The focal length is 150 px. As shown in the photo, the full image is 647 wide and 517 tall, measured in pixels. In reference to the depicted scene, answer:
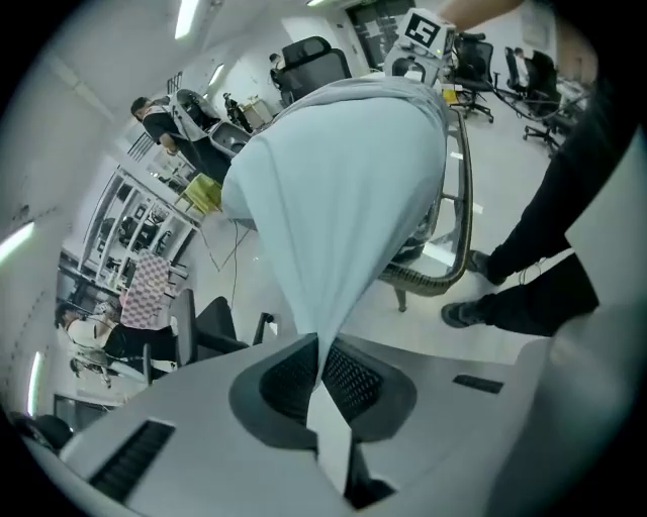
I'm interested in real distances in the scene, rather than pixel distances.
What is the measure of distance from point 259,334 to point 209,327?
0.391 meters

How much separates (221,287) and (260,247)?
1.971 feet

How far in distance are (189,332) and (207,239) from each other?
2289mm

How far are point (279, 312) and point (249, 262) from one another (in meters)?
0.638

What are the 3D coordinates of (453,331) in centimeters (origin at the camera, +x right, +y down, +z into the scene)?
(66.7, 36.3, 57.2)

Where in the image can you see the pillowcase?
(335, 202)

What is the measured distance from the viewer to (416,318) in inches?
26.65

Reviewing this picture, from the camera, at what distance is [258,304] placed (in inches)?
43.96

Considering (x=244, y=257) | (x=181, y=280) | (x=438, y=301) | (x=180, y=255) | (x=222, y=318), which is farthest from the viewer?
(x=180, y=255)

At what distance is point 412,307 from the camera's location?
0.706 metres

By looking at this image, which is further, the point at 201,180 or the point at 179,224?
the point at 179,224

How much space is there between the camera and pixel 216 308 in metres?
0.579

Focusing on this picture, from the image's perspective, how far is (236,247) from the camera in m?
1.582

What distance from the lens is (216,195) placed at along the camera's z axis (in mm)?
1626

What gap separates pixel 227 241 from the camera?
1728mm

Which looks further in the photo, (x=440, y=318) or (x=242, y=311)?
(x=242, y=311)

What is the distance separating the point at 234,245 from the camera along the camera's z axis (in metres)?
1.623

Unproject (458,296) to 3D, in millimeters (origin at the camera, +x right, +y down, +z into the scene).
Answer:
(731, 196, 627)
